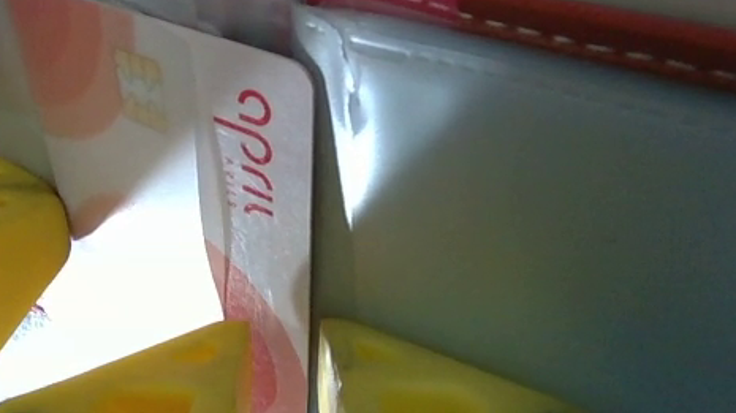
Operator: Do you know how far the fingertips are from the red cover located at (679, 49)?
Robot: approximately 0.07 m
